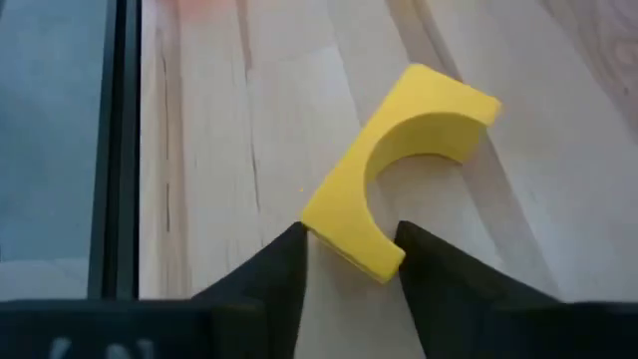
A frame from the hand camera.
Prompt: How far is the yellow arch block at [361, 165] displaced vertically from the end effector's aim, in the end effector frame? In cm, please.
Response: Shift 3.0cm up to line up.

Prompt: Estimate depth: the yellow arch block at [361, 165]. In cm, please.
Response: I'd say 8.6cm.

